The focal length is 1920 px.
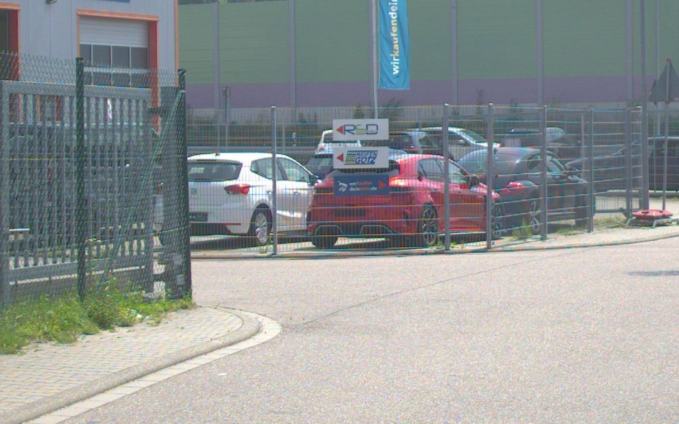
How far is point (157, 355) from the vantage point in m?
12.8

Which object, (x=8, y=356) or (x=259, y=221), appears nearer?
(x=8, y=356)

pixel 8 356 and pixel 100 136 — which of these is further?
pixel 100 136

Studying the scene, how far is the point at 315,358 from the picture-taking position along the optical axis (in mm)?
13045

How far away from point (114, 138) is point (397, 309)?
2.89 metres

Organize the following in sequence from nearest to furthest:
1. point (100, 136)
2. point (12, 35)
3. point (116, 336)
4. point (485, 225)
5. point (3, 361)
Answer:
point (3, 361) → point (116, 336) → point (100, 136) → point (485, 225) → point (12, 35)

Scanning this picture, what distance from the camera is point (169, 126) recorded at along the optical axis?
673 inches

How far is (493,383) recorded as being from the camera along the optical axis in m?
11.8

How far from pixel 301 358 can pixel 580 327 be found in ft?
10.6

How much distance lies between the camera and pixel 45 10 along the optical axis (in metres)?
50.0

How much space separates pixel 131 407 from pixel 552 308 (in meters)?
6.93

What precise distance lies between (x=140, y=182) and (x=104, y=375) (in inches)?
214

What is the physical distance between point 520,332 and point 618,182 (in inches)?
724

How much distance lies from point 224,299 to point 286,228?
36.6 ft

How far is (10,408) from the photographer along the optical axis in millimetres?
10356

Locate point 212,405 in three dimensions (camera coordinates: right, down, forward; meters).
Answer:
(-0.71, 1.08, 10.76)

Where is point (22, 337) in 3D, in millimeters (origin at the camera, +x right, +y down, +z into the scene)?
(-2154, 849, 13120)

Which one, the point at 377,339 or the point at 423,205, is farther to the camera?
the point at 423,205

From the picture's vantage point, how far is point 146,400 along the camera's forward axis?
1098 centimetres

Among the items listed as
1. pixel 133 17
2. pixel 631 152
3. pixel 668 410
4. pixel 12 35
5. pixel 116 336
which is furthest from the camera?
pixel 12 35

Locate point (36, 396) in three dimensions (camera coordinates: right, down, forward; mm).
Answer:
(-1693, 1023, 10790)

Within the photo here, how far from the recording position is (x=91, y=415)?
10.4 m

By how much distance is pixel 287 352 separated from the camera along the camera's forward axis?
43.9 ft
